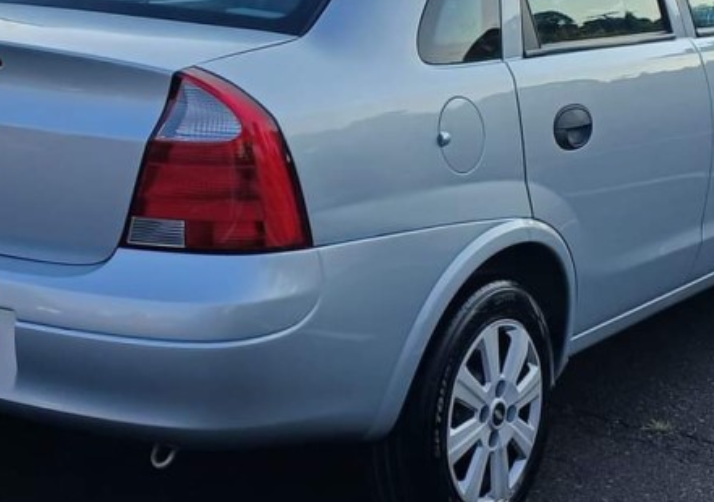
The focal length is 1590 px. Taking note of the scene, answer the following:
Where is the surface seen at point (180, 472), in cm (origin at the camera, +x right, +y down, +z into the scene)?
(-48, 60, 432)

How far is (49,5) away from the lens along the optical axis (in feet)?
13.0

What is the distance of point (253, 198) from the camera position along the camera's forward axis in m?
3.25

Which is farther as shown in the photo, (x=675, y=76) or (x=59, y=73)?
(x=675, y=76)

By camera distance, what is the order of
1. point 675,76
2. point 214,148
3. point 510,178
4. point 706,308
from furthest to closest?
1. point 706,308
2. point 675,76
3. point 510,178
4. point 214,148

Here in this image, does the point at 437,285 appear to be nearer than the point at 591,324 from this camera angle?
Yes

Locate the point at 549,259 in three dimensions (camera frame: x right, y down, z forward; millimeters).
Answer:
(497, 23, 4112)

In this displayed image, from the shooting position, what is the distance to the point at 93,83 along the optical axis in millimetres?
3337

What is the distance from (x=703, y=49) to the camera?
4.79m

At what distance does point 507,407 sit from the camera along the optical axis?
3.93 m

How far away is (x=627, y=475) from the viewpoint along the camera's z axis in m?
4.38

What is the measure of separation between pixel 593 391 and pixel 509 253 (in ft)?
4.10

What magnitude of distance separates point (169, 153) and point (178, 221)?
142 mm

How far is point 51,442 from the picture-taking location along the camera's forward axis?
176 inches

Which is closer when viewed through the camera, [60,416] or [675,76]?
[60,416]

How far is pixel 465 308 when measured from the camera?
12.2ft

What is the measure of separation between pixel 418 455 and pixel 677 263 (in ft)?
4.68

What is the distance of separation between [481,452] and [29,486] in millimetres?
1208

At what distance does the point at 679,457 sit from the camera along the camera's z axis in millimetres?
4524

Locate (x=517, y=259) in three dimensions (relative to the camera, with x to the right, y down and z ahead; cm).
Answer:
(40, 2, 402)

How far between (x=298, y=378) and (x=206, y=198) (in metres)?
0.43

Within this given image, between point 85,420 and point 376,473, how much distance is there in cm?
75

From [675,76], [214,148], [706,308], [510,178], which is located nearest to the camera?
[214,148]
